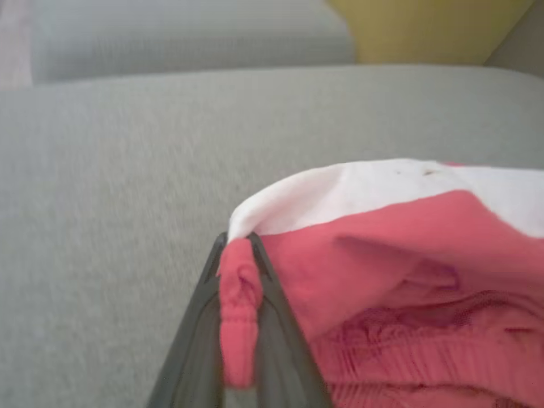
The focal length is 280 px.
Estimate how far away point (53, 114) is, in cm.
18.9
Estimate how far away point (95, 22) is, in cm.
35.5
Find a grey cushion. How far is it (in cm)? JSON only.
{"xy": [99, 37], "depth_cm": 36.2}
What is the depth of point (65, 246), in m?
0.14
